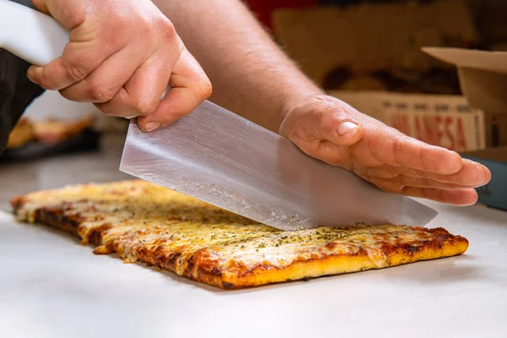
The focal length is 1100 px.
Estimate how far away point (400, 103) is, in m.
1.369
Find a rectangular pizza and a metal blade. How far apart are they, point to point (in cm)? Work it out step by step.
Rectangular pizza: at (220, 237), depth: about 88.8 cm
Metal blade: at (259, 175), depth: about 91.9 cm
Gap in the image plane: about 6.0 cm
Depth gap = 91.9 - 88.8 = 3.1 cm
Straight-line distance = sqrt(gap in the image plane^2 + depth gap^2) = sqrt(6.0^2 + 3.1^2) = 6.8 cm
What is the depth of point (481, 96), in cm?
117.2
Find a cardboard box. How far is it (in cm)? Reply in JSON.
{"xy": [424, 117], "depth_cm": 133.7}
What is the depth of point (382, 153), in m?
0.885
